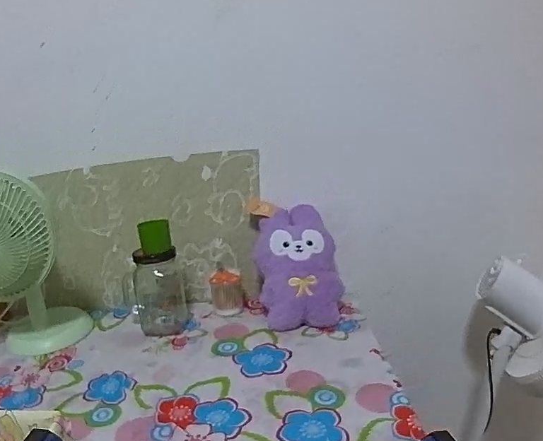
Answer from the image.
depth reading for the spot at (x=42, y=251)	59.2 centimeters
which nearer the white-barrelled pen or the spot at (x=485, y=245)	not in frame
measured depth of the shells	not visible
